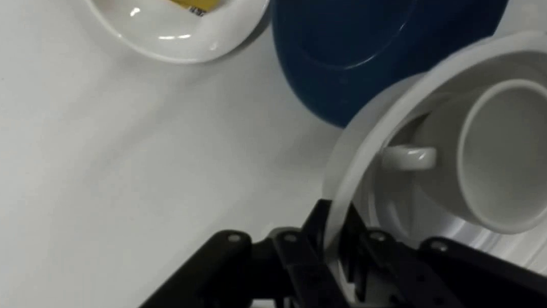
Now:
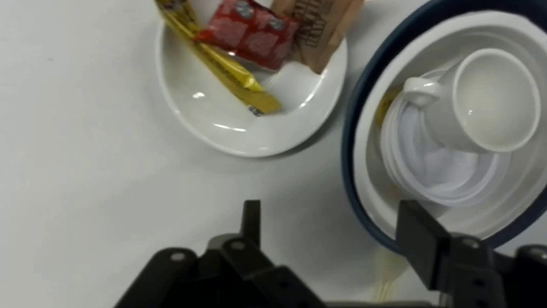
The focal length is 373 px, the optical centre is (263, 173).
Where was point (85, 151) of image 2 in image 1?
[46, 100]
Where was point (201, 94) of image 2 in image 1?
[137, 9]
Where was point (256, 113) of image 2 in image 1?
[198, 13]
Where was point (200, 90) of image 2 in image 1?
[134, 4]
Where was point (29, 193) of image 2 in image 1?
[10, 154]
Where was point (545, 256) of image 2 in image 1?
on the gripper
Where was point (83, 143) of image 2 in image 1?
[40, 92]
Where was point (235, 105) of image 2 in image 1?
[174, 10]
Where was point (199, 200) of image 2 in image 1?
[172, 116]
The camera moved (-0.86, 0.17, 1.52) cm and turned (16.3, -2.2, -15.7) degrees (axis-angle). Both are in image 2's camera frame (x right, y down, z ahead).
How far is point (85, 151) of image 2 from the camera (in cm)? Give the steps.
Match in image 1: (46, 100)
Lens distortion: small
Corrected for the turn = (46, 100) rotated by (-16.3, 2.2, 15.7) degrees = (84, 155)
Shift in y = 155 - 151 = 4 px, too small to triangulate
Depth by eye ≈ 25.3 cm
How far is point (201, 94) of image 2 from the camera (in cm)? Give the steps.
Match in image 1: (137, 9)
Lens distortion: small
Corrected for the turn = (137, 9) rotated by (-16.3, 2.2, 15.7) degrees = (193, 101)
Shift in x = 193 - 201 = -8 px, too small to triangulate
Depth by eye ≈ 24.5 cm
